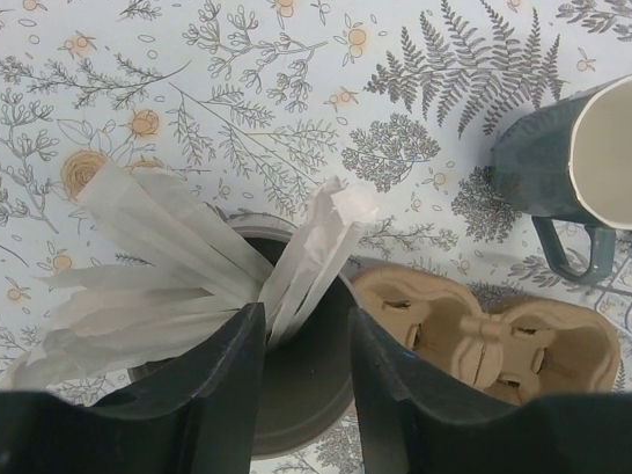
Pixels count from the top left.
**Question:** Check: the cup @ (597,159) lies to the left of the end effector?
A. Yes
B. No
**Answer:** B

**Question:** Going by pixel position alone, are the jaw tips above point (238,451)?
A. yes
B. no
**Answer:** A

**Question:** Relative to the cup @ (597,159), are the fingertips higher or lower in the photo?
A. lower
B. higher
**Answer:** A

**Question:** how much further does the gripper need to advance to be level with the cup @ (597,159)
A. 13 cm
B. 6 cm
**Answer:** A

